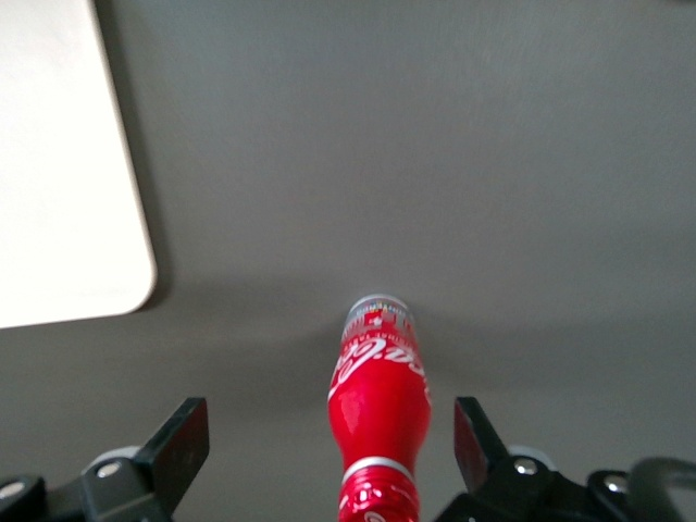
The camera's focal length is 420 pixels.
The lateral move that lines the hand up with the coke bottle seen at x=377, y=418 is 2.0 cm right.
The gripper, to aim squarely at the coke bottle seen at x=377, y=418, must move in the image down.
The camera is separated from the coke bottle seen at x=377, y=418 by 16.8 cm.
